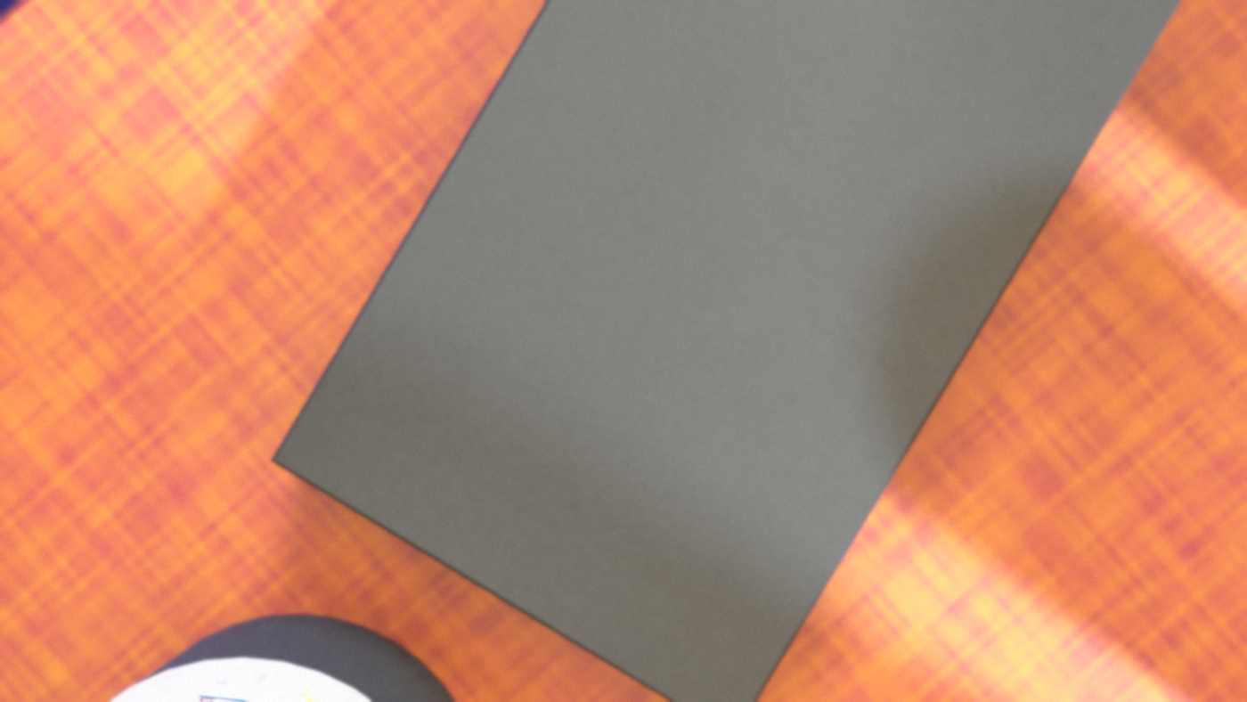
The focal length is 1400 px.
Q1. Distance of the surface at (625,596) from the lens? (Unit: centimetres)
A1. 25.3

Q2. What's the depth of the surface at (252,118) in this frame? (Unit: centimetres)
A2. 27.8

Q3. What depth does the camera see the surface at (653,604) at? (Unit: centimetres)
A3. 25.3

